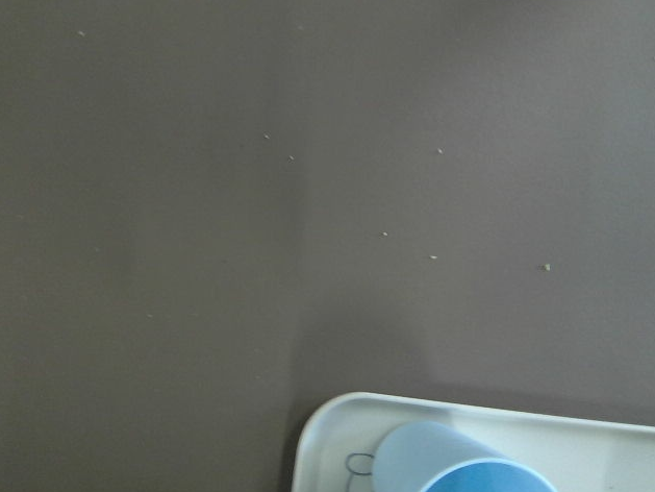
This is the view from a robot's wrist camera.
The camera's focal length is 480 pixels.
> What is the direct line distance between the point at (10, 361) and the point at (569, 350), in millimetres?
approx 300mm
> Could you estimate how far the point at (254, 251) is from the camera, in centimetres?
25.8cm or so.
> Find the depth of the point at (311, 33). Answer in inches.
That's 10.5in.
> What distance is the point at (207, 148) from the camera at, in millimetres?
I'd estimate 257mm.
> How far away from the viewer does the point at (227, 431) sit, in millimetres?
The depth is 252mm.
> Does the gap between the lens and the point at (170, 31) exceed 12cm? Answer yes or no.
yes
